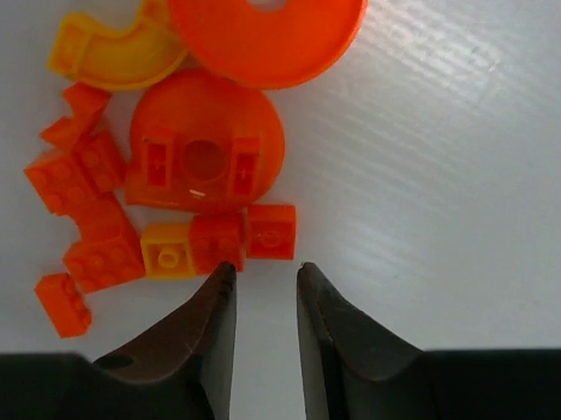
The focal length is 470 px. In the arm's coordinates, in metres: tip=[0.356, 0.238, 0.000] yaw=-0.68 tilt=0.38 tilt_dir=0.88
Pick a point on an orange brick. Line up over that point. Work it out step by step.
Orange brick: pixel (216, 238)
Where the gripper would land: (266, 257)
Gap right in the image ≈ -0.016 m
Gap up in the image ≈ 0.009 m
Image right, in the arm's axes = (cos(yaw), sin(yaw)) = (cos(-0.68), sin(-0.68)) = (0.778, -0.629)
Image up, in the arm's axes = (-sin(yaw), cos(yaw)) = (0.629, 0.778)
Move = gap right · image right + gap up · image up = -0.016 · (0.778, -0.629) + 0.009 · (0.629, 0.778) = (-0.007, 0.017) m
Goal = tip + move = (0.356, 0.238) + (-0.007, 0.017) = (0.349, 0.255) m
Distance to move = √((-0.007)² + 0.017²) = 0.018 m
Lined up before the move (within 0.02 m)? 0.018 < 0.02, so yes
